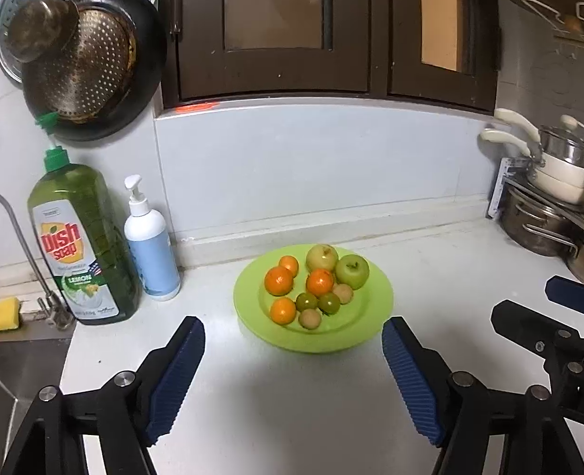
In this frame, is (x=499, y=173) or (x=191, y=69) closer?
(x=191, y=69)

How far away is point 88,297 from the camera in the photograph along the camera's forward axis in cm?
31.6

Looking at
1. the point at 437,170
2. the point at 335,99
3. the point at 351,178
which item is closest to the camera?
the point at 335,99

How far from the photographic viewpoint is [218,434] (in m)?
0.235

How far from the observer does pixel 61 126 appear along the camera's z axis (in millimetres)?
282

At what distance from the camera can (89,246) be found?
0.956 ft

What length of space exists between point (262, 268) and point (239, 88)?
29.6 cm

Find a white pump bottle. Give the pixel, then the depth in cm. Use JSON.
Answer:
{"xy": [151, 245], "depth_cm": 35.0}

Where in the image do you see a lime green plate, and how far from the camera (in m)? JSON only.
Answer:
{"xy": [368, 325], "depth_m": 0.343}

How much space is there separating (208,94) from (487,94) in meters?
0.654

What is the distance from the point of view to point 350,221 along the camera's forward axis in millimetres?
523

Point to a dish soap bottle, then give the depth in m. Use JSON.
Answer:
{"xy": [81, 239], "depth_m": 0.282}

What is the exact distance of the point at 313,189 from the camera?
0.488 metres

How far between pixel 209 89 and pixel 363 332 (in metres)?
0.427

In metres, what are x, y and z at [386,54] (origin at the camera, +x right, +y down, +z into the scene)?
(0.179, -0.350, 0.456)

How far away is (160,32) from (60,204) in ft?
0.808

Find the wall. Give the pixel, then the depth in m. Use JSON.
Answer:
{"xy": [130, 151], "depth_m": 0.367}

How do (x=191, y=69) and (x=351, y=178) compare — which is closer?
(x=191, y=69)

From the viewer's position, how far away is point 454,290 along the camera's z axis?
0.414 meters

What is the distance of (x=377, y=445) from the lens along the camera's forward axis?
0.222 m

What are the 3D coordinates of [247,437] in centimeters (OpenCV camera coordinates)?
(-4.4, 19.5, 23.4)
